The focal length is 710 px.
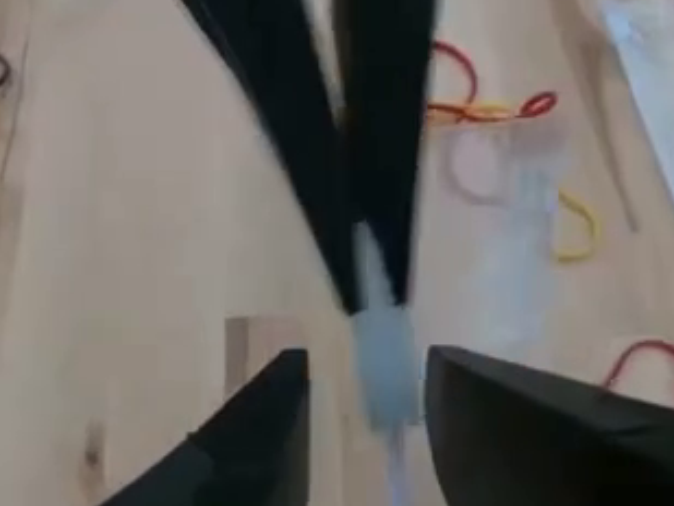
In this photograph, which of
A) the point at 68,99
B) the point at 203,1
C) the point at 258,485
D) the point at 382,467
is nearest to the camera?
the point at 258,485

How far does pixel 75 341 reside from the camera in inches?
11.13

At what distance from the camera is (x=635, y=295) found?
301 mm

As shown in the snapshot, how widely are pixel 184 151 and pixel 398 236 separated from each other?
24.0 centimetres

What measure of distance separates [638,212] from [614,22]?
109 mm

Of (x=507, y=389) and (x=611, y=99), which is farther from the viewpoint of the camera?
(x=611, y=99)

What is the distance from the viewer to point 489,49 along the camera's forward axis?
1.160 feet

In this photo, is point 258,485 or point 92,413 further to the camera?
point 92,413

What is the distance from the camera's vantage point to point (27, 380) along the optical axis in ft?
0.902

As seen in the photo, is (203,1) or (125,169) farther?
(125,169)

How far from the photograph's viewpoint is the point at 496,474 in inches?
2.85

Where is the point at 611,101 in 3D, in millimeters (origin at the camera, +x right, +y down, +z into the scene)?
(130, -72, 342)

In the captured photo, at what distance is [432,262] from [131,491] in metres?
0.247

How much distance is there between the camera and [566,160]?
1.076ft

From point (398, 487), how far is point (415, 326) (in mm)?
64

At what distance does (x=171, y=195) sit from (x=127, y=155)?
3.0 centimetres

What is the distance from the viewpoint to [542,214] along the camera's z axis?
315 millimetres

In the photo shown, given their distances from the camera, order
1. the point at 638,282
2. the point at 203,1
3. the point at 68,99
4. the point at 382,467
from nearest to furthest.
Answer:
the point at 203,1
the point at 382,467
the point at 638,282
the point at 68,99

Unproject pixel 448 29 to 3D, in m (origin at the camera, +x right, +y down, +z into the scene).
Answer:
(0.055, -0.112, 0.358)

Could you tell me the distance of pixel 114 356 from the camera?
28.1 centimetres

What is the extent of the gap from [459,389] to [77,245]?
0.246 m

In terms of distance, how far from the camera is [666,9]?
367mm

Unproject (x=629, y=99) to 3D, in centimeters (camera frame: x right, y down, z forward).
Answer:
(13.8, -7.3, 34.3)
